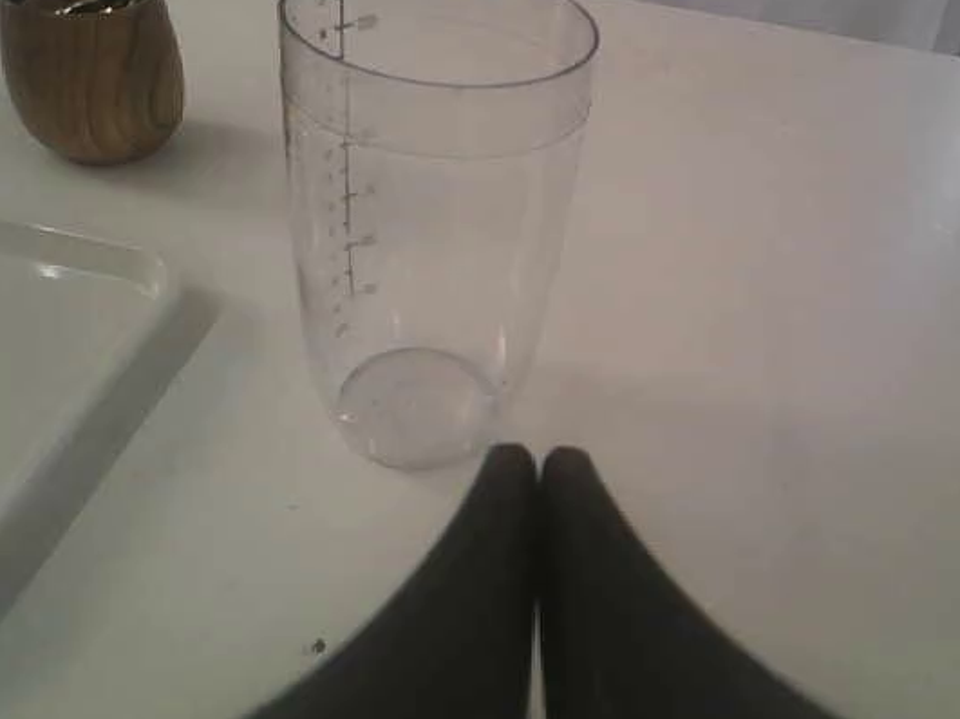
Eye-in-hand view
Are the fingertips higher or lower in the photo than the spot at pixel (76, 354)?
In the photo, the fingertips appear lower than the spot at pixel (76, 354).
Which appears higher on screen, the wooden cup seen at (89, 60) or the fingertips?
In the photo, the wooden cup seen at (89, 60) appears higher than the fingertips.
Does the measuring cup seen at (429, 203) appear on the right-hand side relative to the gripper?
no
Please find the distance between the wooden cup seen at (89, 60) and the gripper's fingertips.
Something like 14.0 in.
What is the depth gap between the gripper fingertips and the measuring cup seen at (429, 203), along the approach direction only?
The measuring cup seen at (429, 203): 5.0 in.
